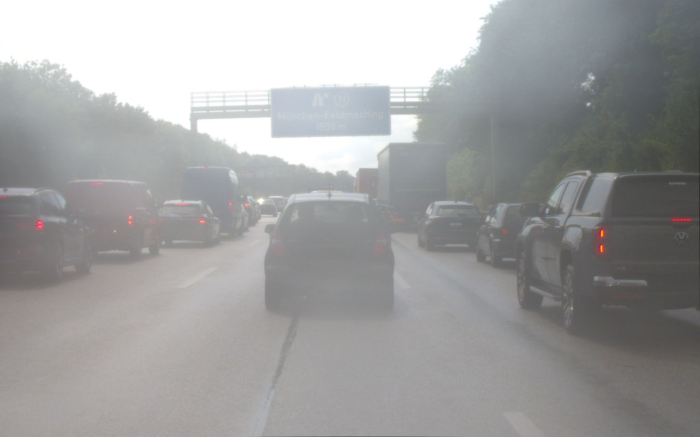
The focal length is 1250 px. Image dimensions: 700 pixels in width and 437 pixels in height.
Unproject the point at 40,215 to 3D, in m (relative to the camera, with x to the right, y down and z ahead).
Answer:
(-5.23, 0.01, 21.28)

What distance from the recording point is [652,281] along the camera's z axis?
1253cm

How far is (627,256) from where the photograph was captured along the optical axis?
12563 millimetres

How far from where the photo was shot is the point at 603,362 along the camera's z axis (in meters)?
11.7

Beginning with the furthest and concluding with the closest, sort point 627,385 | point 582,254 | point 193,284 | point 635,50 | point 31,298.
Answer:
point 635,50
point 193,284
point 31,298
point 582,254
point 627,385

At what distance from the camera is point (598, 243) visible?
1294 cm

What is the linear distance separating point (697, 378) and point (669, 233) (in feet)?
7.47

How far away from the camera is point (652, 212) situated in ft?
41.2

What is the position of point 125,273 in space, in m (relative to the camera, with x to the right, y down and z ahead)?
(-4.38, 1.16, 24.66)

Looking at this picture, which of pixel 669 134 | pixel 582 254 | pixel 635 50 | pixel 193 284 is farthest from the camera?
pixel 635 50

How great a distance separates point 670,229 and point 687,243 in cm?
23

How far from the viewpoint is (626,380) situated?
10.5m

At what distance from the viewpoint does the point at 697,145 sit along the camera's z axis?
43.5 meters

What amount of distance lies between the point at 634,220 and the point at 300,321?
4933 mm

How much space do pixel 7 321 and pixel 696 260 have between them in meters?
7.91

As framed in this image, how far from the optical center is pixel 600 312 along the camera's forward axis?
1318 cm

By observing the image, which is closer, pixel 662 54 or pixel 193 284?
pixel 193 284

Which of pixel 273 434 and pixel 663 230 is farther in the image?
pixel 663 230

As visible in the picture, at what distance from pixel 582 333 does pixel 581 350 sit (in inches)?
20.7

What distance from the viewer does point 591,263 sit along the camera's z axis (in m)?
12.7

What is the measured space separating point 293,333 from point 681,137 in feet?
106

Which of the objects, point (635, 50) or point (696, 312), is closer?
point (696, 312)

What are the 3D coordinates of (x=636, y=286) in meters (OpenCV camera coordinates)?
(2.90, 0.73, 12.56)
